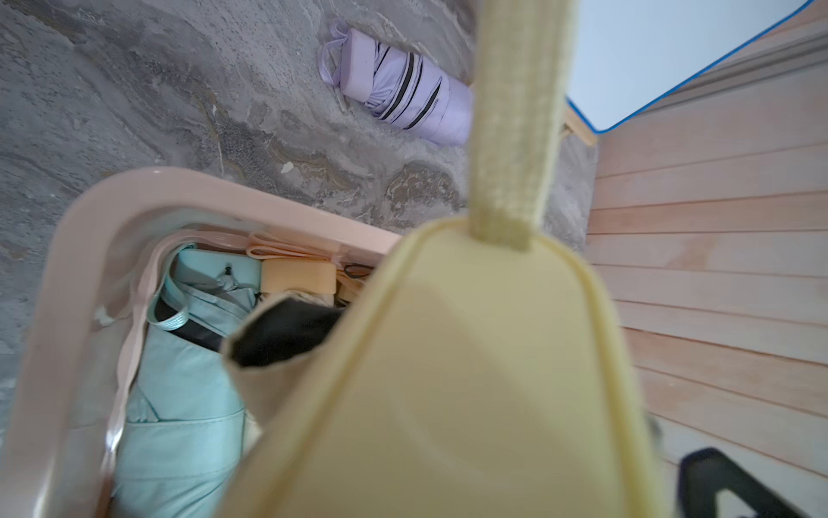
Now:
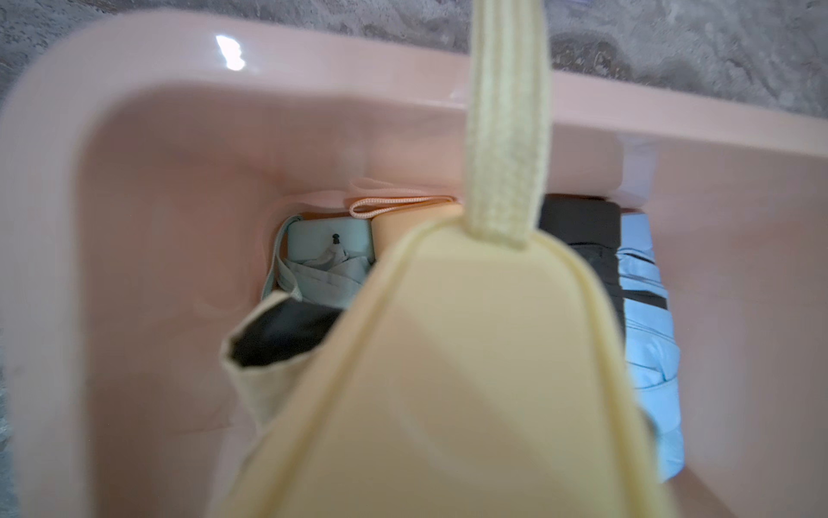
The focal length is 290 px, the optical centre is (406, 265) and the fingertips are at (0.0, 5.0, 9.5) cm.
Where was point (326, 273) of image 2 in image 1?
[215, 298]
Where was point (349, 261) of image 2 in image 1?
[237, 290]
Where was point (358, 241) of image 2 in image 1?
[247, 275]
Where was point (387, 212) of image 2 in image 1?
[277, 258]
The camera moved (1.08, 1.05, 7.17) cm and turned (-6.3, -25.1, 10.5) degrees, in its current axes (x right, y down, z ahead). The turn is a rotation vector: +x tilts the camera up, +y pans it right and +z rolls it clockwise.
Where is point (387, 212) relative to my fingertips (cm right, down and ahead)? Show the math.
Same point in image 1: (277, 258)
Lens distortion: small, but non-square pixels can throw off triangulation
Estimated depth ≈ 15.2 cm
Right of the camera ≈ -1.0 cm
Down from the camera ≈ -2.6 cm
From the fingertips = (right, down, depth) - fingertips = (-1.0, -2.6, 15.2) - (0.0, 5.0, 9.5) = (-1.0, -7.6, 5.7) cm
If I closed now, would that point be between the fingertips? no
